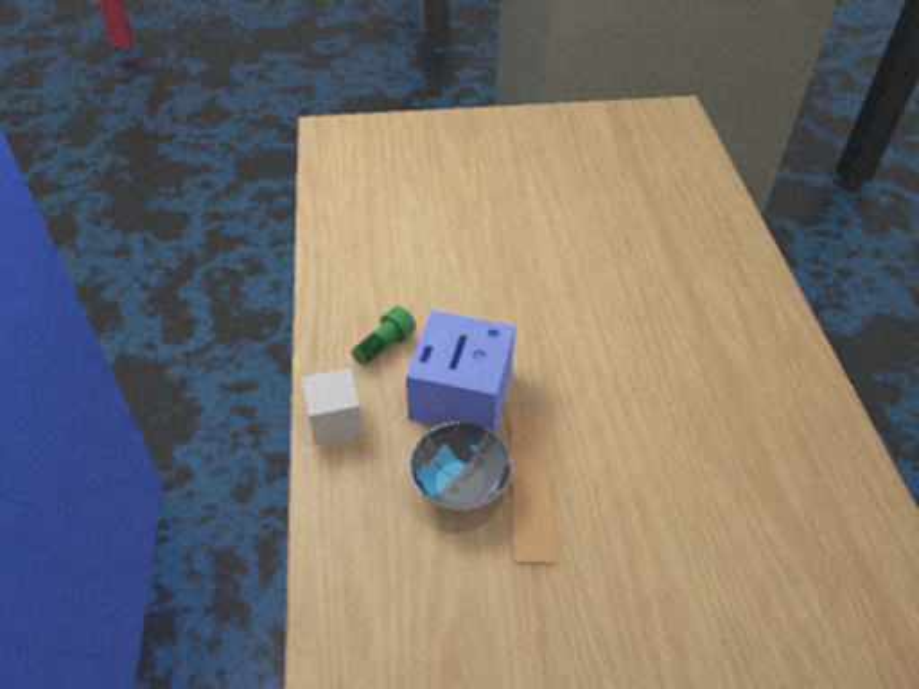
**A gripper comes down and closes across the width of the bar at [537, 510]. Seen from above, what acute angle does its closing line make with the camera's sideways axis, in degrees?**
0

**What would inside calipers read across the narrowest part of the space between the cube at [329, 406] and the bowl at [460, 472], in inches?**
2

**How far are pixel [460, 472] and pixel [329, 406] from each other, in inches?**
5

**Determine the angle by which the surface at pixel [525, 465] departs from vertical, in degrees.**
90

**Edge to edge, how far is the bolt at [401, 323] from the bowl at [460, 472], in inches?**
4

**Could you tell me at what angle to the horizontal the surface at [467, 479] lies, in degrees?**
0

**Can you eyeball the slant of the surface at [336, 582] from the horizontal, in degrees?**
0

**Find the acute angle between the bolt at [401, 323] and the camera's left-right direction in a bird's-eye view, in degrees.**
51

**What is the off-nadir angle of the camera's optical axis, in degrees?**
42

